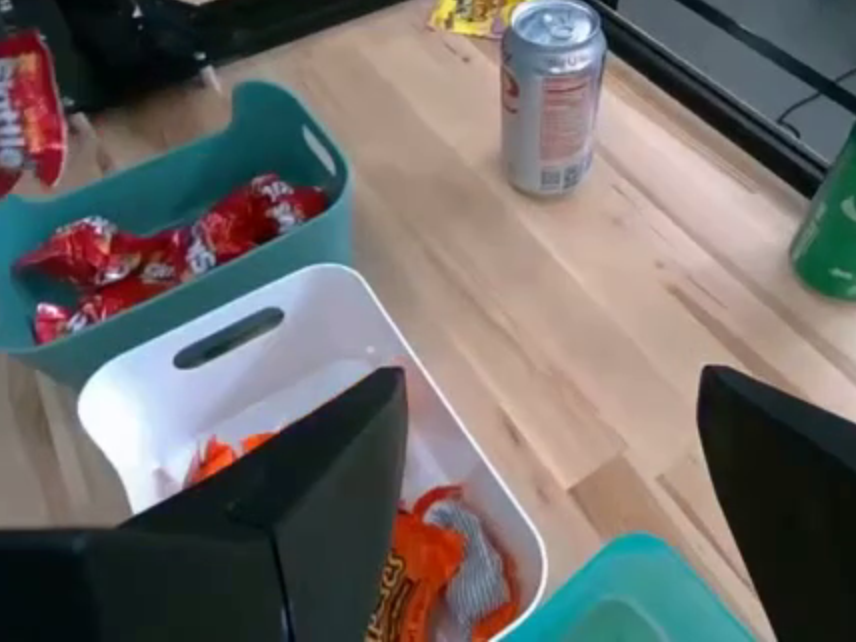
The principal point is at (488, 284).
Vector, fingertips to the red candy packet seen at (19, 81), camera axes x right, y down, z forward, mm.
[-236, -113, 190]
